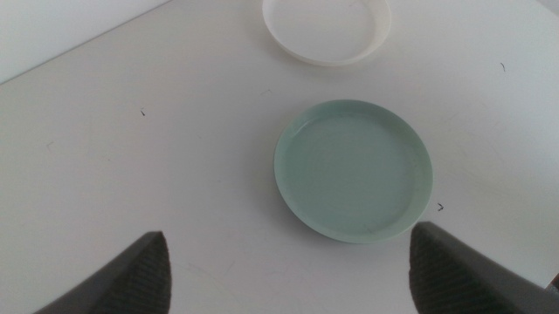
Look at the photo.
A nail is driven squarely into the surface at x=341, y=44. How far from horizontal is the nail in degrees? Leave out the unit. 88
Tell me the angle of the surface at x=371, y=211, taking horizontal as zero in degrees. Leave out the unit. 11
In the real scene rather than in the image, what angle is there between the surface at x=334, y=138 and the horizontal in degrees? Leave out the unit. 13
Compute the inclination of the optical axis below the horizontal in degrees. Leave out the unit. 60
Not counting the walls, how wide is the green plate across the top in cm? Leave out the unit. 18
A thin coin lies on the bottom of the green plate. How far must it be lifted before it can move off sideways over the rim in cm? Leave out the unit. 2
